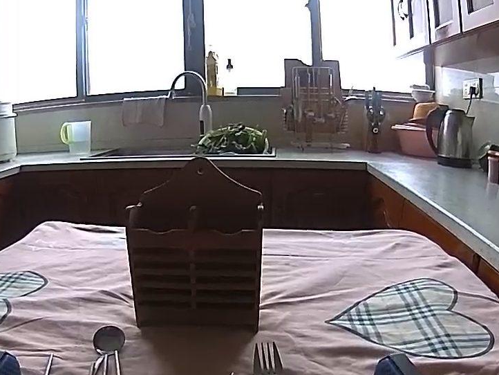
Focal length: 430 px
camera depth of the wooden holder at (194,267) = 46 centimeters
